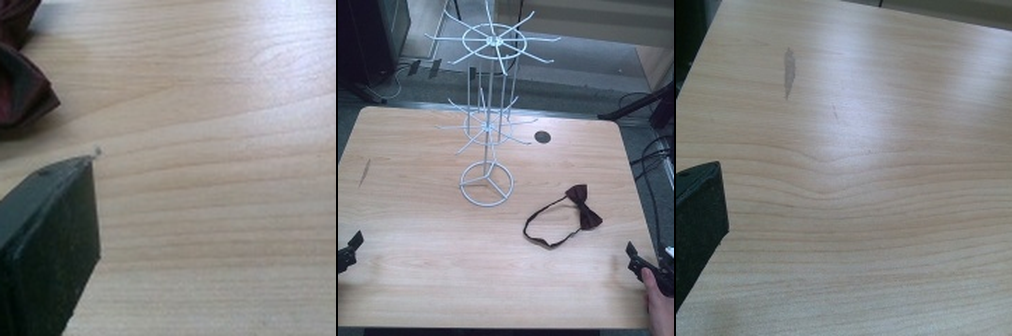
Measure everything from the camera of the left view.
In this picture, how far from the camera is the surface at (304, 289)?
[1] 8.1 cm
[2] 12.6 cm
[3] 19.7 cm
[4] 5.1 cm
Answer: 2
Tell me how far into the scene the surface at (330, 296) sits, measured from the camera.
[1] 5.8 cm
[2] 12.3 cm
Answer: 2
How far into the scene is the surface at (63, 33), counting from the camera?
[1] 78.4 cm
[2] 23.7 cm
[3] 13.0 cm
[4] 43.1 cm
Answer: 2
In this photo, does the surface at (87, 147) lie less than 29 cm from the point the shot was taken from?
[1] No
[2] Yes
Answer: 2
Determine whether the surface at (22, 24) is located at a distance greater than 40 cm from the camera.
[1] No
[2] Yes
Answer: 1
